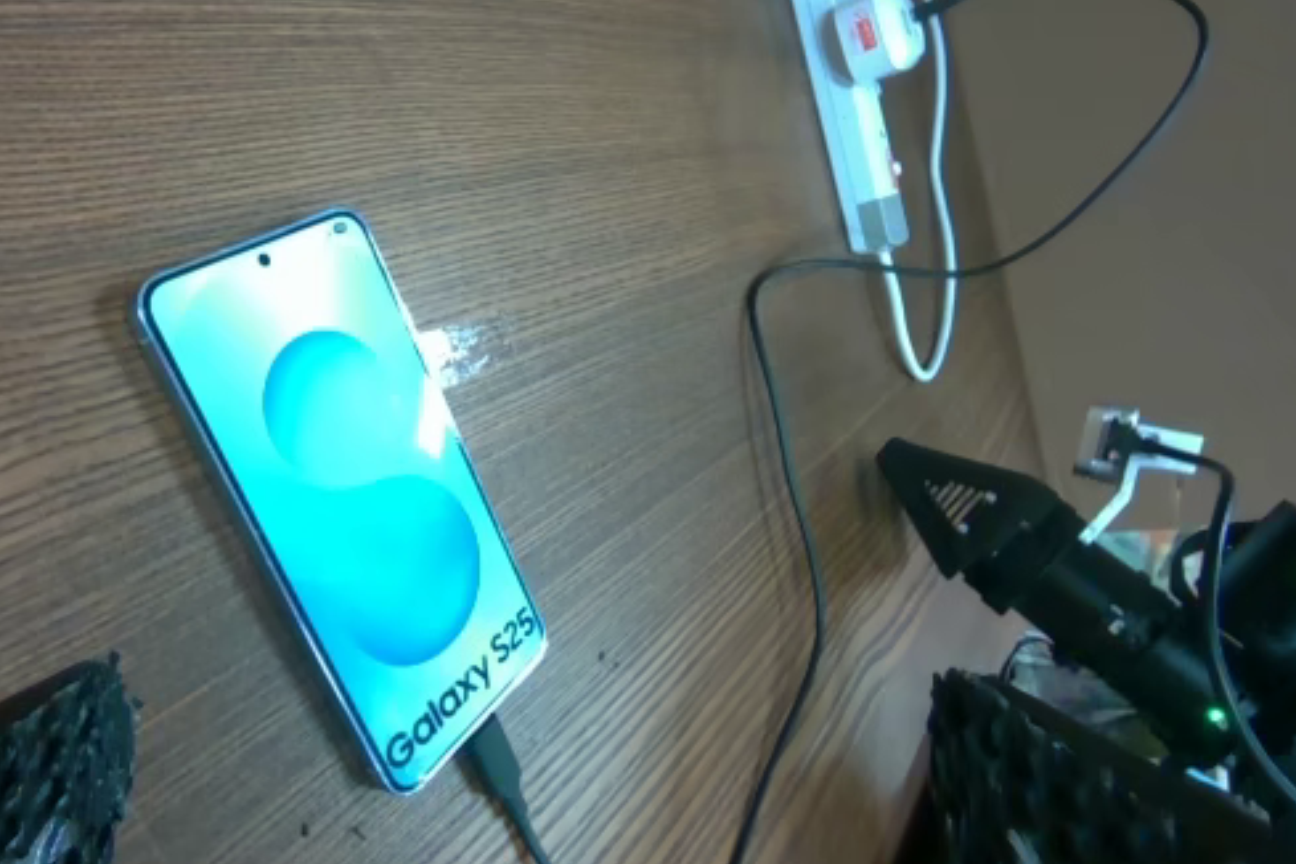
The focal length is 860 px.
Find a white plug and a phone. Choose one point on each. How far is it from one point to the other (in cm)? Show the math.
White plug: at (878, 33), depth ≈ 49.0 cm
Phone: at (276, 327), depth ≈ 21.3 cm
Gap across the image ≈ 32.2 cm
Depth gap = 49.0 − 21.3 = 27.7 cm
Straight-line distance = √(gap across the image² + depth gap²) = √(32.2² + 27.7²) = 42.5 cm
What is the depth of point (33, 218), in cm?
18.1
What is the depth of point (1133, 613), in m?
0.413
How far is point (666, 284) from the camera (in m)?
0.366
